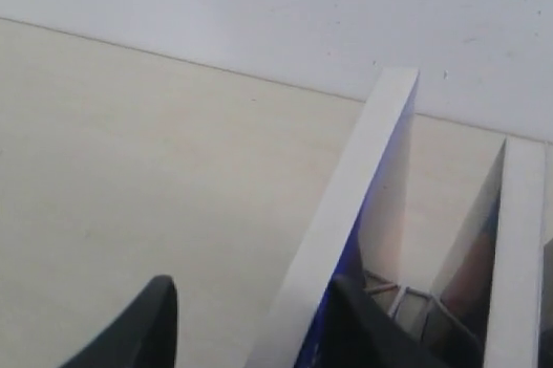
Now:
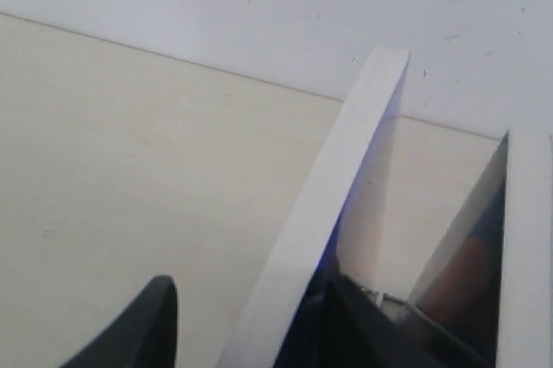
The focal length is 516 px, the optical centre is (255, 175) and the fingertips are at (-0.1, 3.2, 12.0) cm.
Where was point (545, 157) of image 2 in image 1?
[539, 165]
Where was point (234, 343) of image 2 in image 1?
[262, 340]
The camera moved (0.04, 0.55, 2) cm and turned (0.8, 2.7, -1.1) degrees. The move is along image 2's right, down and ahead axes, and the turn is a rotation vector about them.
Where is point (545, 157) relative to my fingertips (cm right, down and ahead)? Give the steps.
Match in image 1: (539, 165)
Lens distortion: small
With the camera's turn undone = (539, 165) rotated by (-0.8, -2.7, 1.1) degrees = (508, 177)
Shift in x = 508 - 545 = -37 px
Pixels from centre = 508 - 255 = 253 px
Depth = (focal length * move right - pixels from centre * move ahead) / shift = (516 * 0.04 - 253 * 2) / (-37) = (20.64 - 506) / (-37) = -485.36 / (-37) = 13.1 cm
Right of the camera = (x - centre x) * depth / focal length = (545 - 255) * 13.1 / 516 = 7.4 cm
Down from the camera = (y - centre y) * depth / focal length = (157 - 175) * 13.1 / 516 = -0.5 cm
Offset = (right, down, depth) - fingertips = (7.4, -0.5, 13.1) - (-0.1, 3.2, 12.0) = (7.5, -3.7, 1.1) cm
Between the fingers? no
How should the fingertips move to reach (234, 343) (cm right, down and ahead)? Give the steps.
Match in image 1: (262, 340)
Lens distortion: small
With the camera's turn undone = (262, 340) rotated by (-0.8, -2.7, 1.1) degrees = (234, 348)
Shift in y = 348 - 343 = 5 px, too small to triangulate
Depth by eye ~ 10.9 cm
Right of the camera = (x - centre x) * depth / focal length = (234 - 255) * 10.9 / 516 = -0.4 cm
Down from the camera = (y - centre y) * depth / focal length = (343 - 175) * 10.9 / 516 = 3.5 cm
Offset = (right, down, depth) - fingertips = (-0.4, 3.5, 10.9) - (-0.1, 3.2, 12.0) = (-0.3, 0.3, -1.1) cm
Between the fingers? yes
